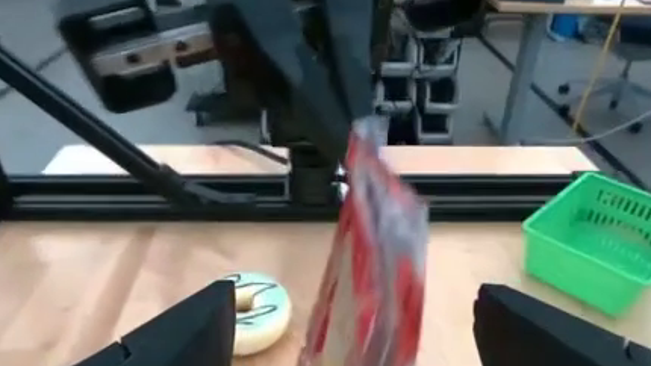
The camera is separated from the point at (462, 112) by 276.4 centimetres.
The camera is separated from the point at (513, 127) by 251.8 centimetres.
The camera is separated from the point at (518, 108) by 247.9 centimetres.
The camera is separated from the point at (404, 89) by 215.3 centimetres.
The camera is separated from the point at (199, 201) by 53.2 centimetres.
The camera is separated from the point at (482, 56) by 359.3 centimetres.
